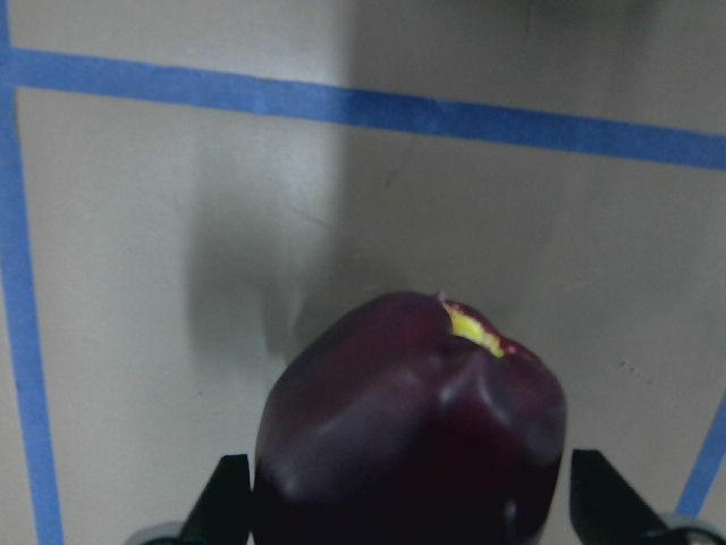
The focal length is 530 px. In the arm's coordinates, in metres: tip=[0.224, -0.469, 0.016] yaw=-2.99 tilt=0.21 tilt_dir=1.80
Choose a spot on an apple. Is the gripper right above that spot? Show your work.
Apple: pixel (412, 428)
Going straight down, the gripper lands at: (400, 416)
Offset right in the image ≈ 0.000 m
Offset up in the image ≈ 0.030 m, ignoring height (the point only appears below the landing spot because of the viewpoint)
Image right, in the arm's axes = (cos(yaw), sin(yaw)) = (cos(-2.99), sin(-2.99)) = (-0.989, -0.151)
Image up, in the arm's axes = (-sin(yaw), cos(yaw)) = (0.151, -0.989)
Move = offset right · image right + offset up · image up = 0.000 · (-0.989, -0.151) + 0.030 · (0.151, -0.989) = (0.005, -0.030) m
New position = tip + move = (0.224, -0.469) + (0.005, -0.030) = (0.229, -0.499) m
Length of the move = √(0.005² + (-0.030)²) = 0.030 m
Lined up (within 0.02 m)? 0.030 ≥ 0.02, so no
